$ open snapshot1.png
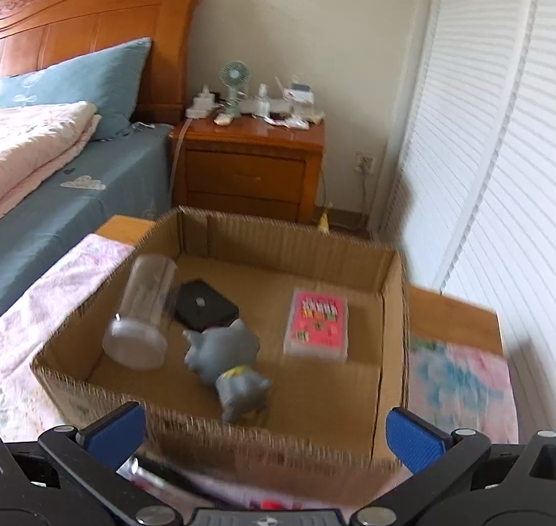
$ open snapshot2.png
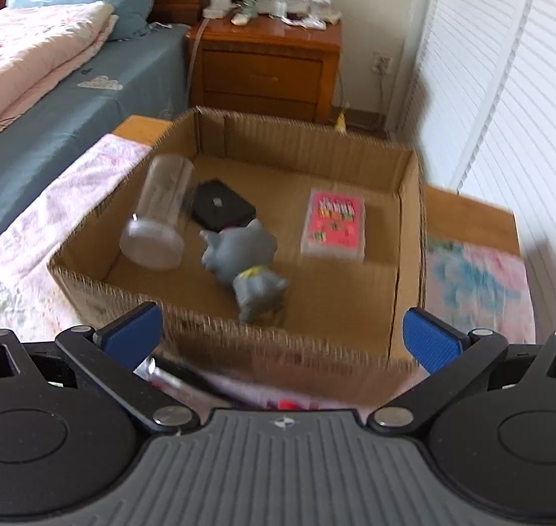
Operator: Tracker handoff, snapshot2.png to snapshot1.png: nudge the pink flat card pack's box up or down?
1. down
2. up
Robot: 1. down
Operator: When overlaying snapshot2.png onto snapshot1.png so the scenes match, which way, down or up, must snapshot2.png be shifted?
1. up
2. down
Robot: 2. down
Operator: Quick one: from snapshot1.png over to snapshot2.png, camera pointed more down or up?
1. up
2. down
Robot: 2. down
